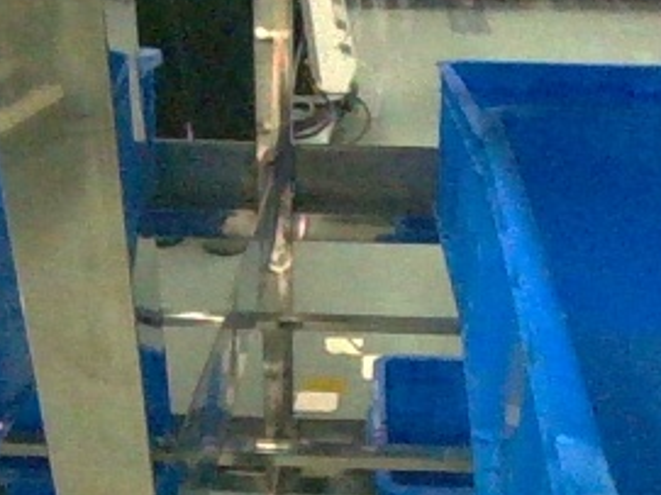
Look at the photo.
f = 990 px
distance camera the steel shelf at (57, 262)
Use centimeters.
approximately 30.5 cm

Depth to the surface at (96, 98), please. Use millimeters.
approximately 279 mm

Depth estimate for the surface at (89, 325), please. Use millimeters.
approximately 316 mm

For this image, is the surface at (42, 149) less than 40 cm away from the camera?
yes

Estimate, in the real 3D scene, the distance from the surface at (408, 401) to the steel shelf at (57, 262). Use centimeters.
approximately 89.1 cm

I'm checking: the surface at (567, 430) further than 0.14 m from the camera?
yes

